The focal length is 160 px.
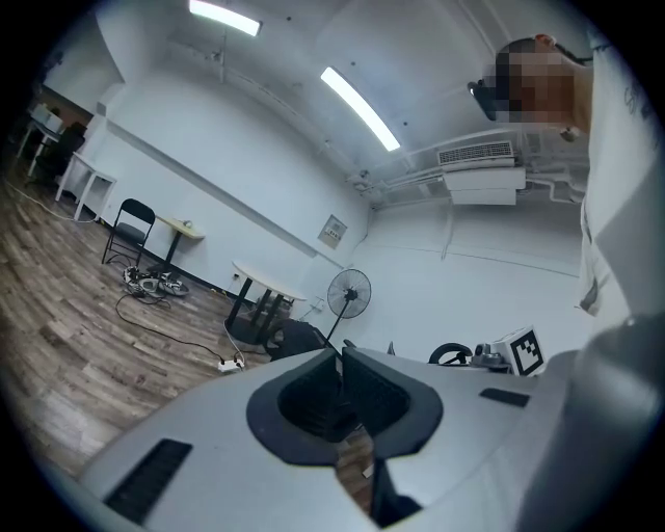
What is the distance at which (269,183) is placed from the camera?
2263 mm

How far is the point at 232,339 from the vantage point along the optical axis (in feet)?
4.652

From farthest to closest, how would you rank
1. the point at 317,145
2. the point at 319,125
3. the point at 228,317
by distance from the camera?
the point at 317,145
the point at 319,125
the point at 228,317

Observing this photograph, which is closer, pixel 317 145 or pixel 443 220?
pixel 443 220

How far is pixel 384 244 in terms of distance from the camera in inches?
112.02

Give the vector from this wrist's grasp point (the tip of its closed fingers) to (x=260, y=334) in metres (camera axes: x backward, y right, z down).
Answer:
(-1.541, -0.884, 0.715)

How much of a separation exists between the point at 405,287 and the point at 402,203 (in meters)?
1.708

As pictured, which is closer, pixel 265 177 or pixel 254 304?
pixel 265 177

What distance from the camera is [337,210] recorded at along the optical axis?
299.8 cm

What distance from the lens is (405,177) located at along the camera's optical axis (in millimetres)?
2237

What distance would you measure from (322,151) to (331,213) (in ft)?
4.016

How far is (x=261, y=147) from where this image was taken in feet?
6.718

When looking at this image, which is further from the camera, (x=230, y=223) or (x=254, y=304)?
(x=254, y=304)

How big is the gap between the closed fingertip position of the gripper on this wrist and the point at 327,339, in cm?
253.4

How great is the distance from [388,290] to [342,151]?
2.467 m

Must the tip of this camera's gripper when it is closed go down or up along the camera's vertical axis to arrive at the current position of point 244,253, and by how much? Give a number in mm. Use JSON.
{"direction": "up", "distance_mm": 301}

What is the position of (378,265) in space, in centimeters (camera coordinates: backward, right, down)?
(-274.1, 76.8, -4.7)

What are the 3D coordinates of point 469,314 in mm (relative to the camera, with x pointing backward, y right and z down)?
(-1390, 1469, 510)

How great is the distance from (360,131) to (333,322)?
3306 millimetres

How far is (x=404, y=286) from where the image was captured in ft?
7.175

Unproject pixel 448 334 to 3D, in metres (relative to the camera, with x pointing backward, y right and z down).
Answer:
(-1.468, 1.263, 0.741)

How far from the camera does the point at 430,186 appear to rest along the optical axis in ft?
7.575

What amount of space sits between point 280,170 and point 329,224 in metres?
1.320

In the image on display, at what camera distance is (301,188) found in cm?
255.6

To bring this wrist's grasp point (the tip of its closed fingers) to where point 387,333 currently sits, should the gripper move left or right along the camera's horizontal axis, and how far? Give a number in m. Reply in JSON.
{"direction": "right", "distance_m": 0.709}

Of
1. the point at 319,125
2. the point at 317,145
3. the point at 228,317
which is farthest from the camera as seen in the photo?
the point at 317,145

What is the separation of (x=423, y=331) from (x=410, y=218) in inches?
77.01
